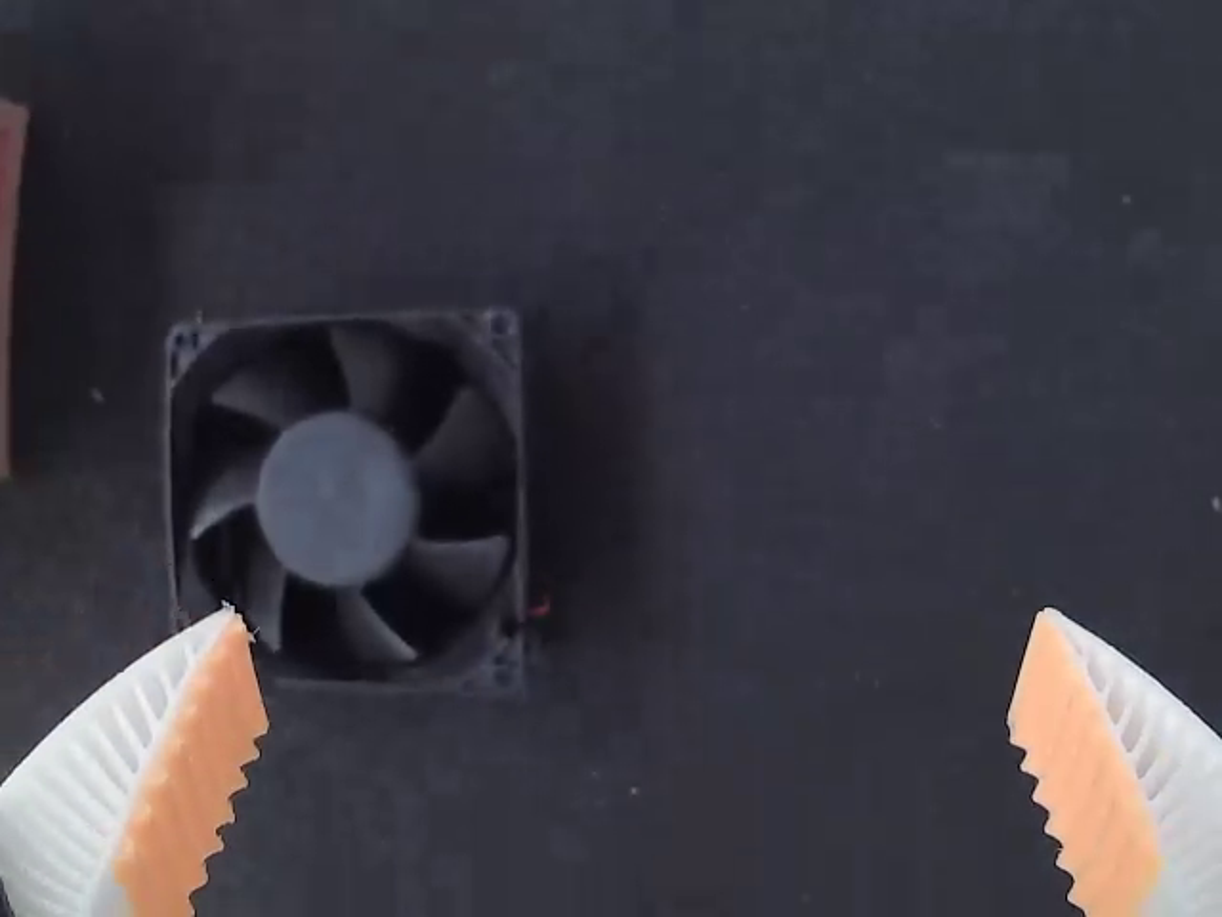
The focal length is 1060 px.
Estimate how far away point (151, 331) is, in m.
0.273
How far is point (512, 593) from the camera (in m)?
0.235
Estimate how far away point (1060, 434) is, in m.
0.261
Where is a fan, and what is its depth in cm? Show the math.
Location: (350, 514)
Opposite edges: (346, 665), (354, 321)
Span in pixels = √((354 − 346)² + (665 − 321)²) = 344 px
Real span ≈ 8.2 cm
Depth = focal length × real span / span in pixels = 1060 × 8.2 / 344 = 25.3 cm
